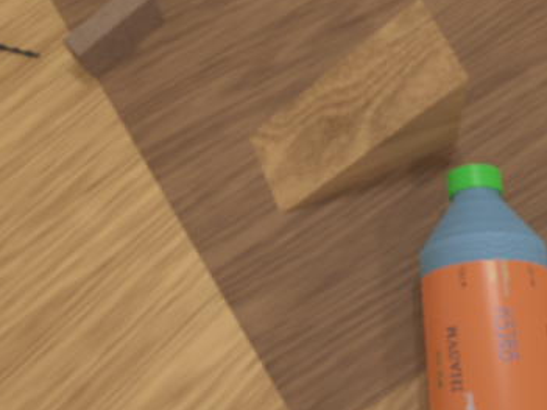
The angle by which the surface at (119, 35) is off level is 89°.
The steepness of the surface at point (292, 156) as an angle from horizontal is 33°.
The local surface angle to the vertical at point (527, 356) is 71°.
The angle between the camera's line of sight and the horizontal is 67°.
